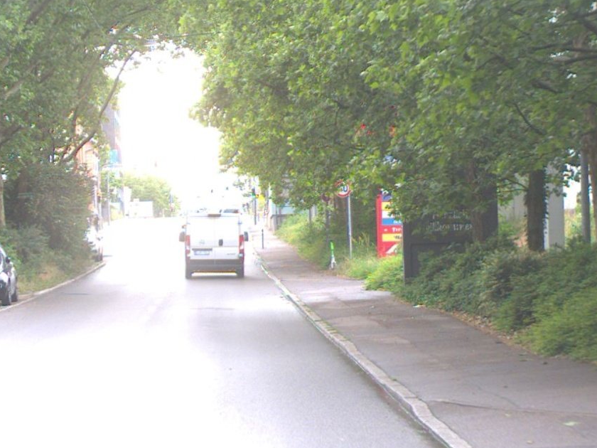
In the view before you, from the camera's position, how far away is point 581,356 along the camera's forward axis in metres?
28.1

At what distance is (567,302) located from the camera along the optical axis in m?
32.2

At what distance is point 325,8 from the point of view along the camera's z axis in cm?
3933

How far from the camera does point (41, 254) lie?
2779 inches

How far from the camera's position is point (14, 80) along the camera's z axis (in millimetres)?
67292

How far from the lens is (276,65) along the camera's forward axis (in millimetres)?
45184

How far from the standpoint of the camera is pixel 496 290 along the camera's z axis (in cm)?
4189

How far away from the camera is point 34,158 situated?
74410 mm

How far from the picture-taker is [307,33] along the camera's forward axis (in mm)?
44994
